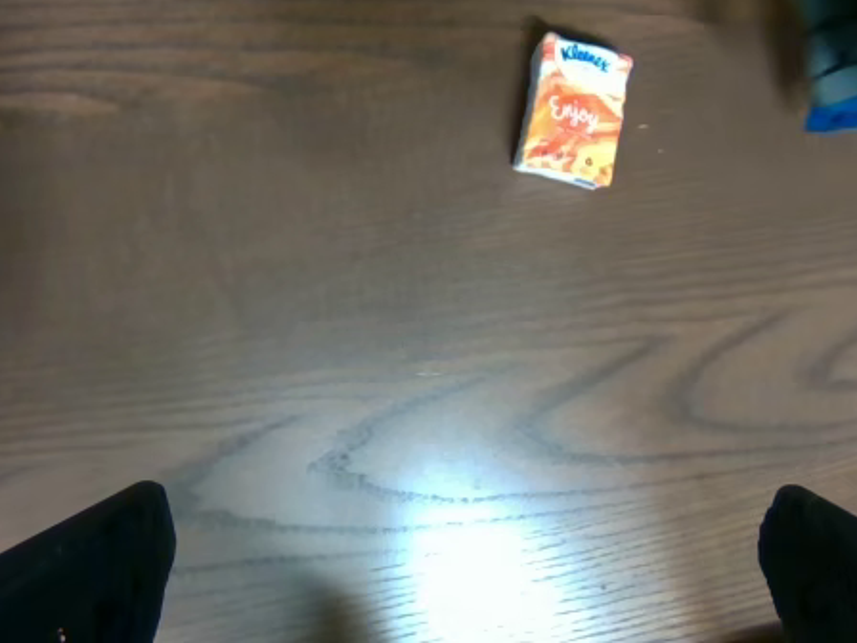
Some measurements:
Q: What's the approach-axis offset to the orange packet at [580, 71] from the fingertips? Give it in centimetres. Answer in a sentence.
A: The fingertips would draw level with the orange packet at [580, 71] after a forward move of 29 cm.
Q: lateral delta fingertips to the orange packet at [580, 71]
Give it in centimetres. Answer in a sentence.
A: The off-center distance of the orange packet at [580, 71] from the gripper centerline is 6 cm to the right.
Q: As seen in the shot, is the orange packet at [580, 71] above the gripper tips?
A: Yes.
